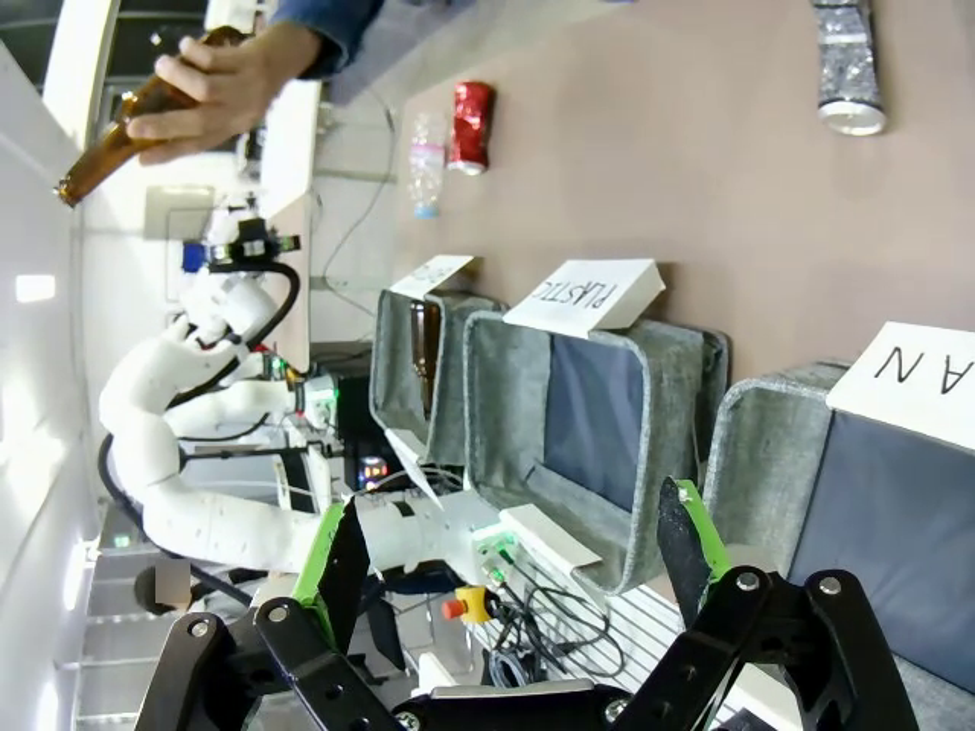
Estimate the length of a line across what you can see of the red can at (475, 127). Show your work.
True span ≈ 5.1 cm
Opposite edges: (453, 126), (490, 129)
Span in pixels = √((490 − 453)² + (129 − 126)²) = 37 px
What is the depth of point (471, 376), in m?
0.638
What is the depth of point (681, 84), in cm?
44.3
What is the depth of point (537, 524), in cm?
56.9
